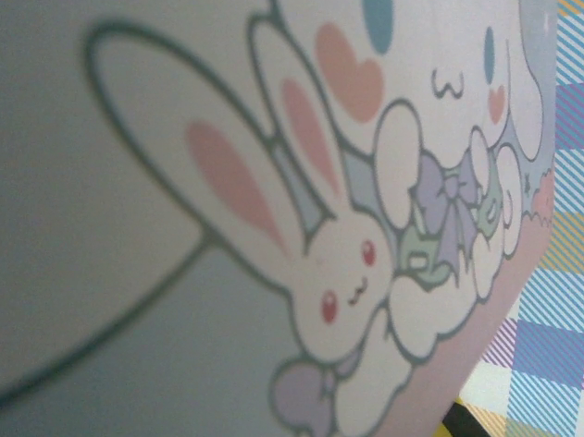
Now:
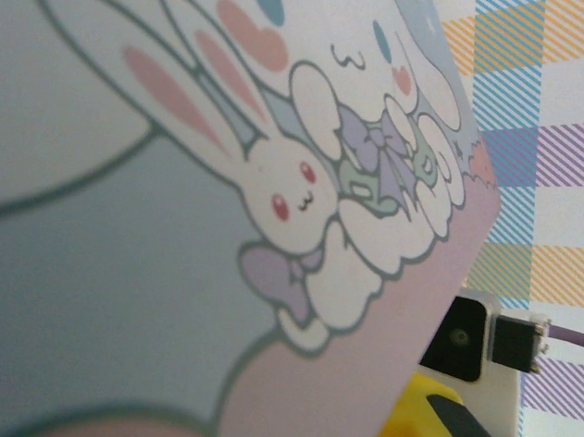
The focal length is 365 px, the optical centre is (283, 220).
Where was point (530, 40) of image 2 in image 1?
out of view
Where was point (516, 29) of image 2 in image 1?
out of view
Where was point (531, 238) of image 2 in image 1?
out of view
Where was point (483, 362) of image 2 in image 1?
out of view
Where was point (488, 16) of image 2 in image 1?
out of view
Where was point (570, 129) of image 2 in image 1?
out of view
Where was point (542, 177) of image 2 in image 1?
out of view
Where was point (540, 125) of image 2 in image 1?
out of view
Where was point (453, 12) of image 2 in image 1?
out of view
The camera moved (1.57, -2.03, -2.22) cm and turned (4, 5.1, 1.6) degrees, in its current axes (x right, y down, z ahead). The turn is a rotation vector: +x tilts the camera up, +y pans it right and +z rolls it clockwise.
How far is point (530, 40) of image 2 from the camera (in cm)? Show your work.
Same point in image 1: out of view, so can't triangulate
Depth ≈ 52.1 cm
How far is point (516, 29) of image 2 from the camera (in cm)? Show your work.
Same point in image 1: out of view, so can't triangulate
Depth ≈ 52.8 cm
